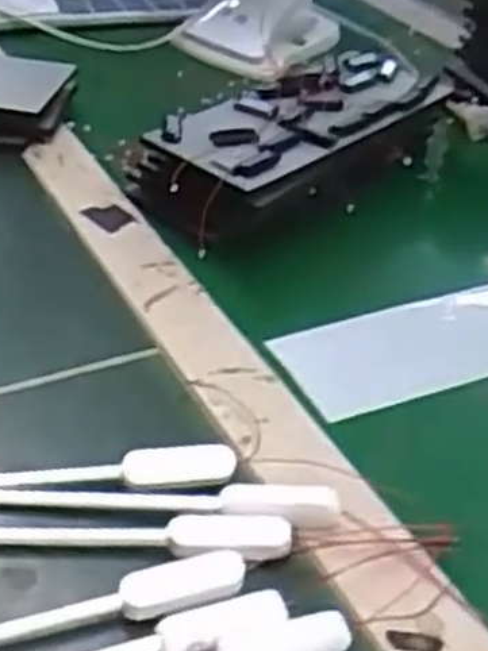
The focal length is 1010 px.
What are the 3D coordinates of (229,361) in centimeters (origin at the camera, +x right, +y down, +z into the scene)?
(-0.7, 1.6, 48.3)

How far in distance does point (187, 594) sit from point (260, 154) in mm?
259

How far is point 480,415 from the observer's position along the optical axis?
47.4cm

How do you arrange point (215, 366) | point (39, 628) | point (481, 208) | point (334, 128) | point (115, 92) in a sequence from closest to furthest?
point (39, 628), point (215, 366), point (334, 128), point (481, 208), point (115, 92)

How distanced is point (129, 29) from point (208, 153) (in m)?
0.319

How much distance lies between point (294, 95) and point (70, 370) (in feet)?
0.785

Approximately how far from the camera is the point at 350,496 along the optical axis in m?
0.409

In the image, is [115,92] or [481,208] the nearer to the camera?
[481,208]

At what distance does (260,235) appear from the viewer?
0.601 meters

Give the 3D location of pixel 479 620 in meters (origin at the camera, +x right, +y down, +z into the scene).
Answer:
(0.082, 0.102, 0.384)

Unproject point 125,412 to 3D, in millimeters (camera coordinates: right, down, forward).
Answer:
(-52, 37, 446)

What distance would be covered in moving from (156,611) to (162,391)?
0.122 metres

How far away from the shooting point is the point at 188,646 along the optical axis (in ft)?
1.153

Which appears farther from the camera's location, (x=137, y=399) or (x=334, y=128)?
(x=334, y=128)

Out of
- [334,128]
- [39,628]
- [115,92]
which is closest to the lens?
[39,628]

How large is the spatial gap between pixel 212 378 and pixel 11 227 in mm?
169

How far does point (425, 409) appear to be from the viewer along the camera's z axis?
47.9 centimetres

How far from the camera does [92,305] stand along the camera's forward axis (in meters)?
0.511

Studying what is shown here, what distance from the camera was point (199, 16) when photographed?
0.823 m

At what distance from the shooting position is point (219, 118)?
1.896 ft

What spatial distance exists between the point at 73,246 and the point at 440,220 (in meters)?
0.247

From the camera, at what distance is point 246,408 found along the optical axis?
46.1 cm
